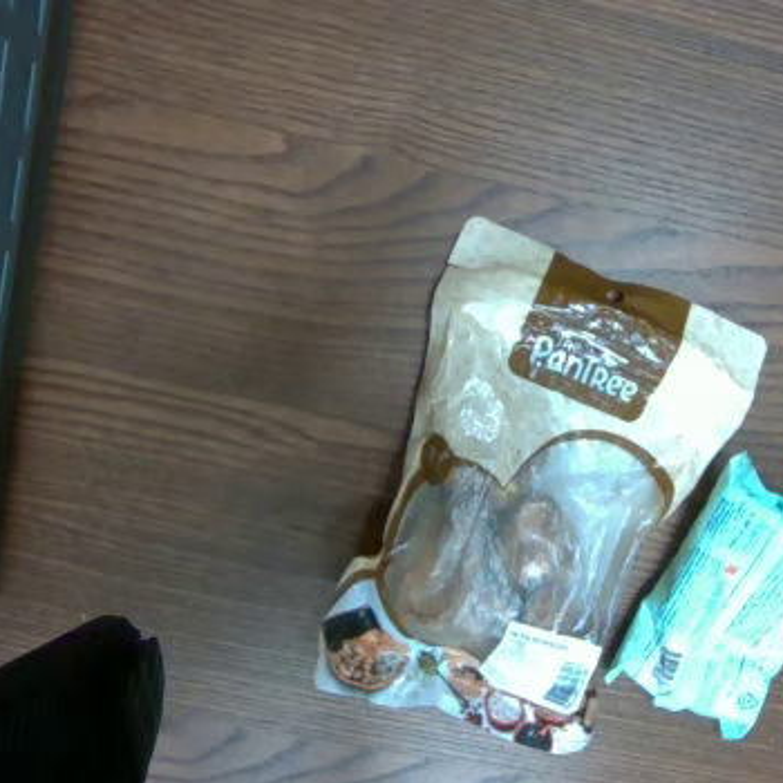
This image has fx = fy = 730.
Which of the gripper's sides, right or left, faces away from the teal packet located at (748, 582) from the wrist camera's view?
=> left
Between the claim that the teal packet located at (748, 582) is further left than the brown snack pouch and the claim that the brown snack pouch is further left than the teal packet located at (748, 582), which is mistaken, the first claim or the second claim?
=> the first claim
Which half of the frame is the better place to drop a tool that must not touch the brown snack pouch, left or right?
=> left
